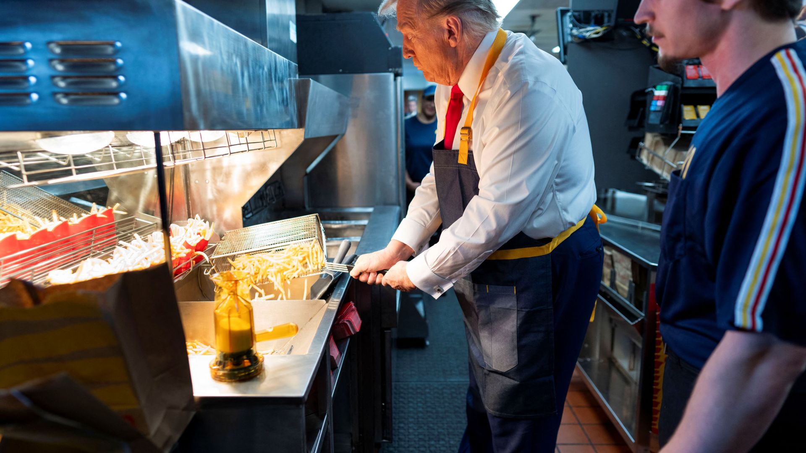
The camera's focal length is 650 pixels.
Operator: Which is farther away in this picture, the blue apron seen at (x=514, y=304) or the fry basket seen at (x=269, y=239)?
Robot: the fry basket
Operator: Camera-wise, the navy blue trousers seen at (x=566, y=350) or pixel (x=717, y=201), which is closer?
Robot: pixel (x=717, y=201)
Operator: Compute the depth of pixel (x=683, y=123) in camera coordinates.
Robot: approx. 8.0 ft
Operator: Give me the range from the camera to the crispy fries in basket seen at (x=282, y=264).
Robot: approx. 6.0 ft
Operator: Given 10 ft, is the white dress shirt seen at (x=506, y=164) nearer the camera than that?
Robot: yep
Operator: What's the distance from my viewpoint to pixel (x=759, y=324)?
Robot: approx. 3.1 ft
Operator: Pixel (x=75, y=6) — depth?
Robot: approx. 3.2 ft
